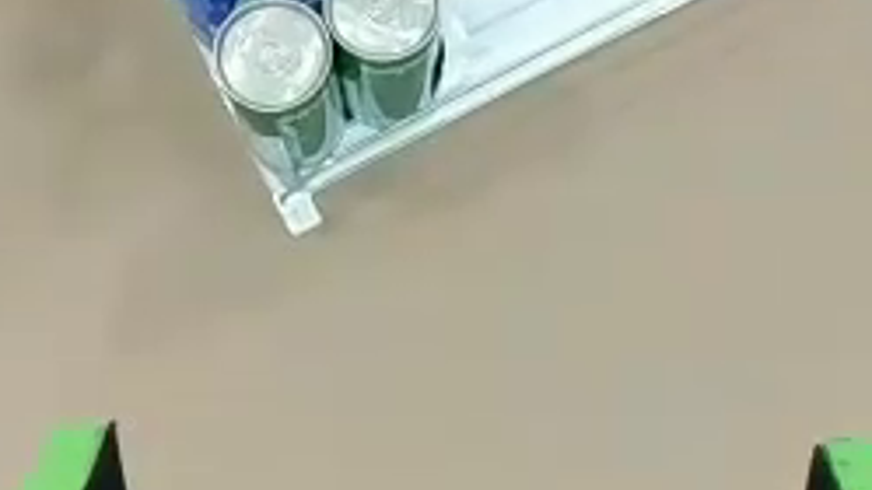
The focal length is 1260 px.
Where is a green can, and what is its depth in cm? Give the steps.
Position in the image: (278, 78)
Opposite edges: (235, 107), (329, 61)
Span in the image = √((329 − 235)² + (107 − 61)²) = 105 px
Actual span ≈ 4.5 cm
Distance from the camera = focal length × actual span ÷ span in the image = 1260 × 4.5 ÷ 105 = 54.0 cm
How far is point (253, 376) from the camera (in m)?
0.647
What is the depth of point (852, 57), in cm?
69.4
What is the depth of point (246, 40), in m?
0.545
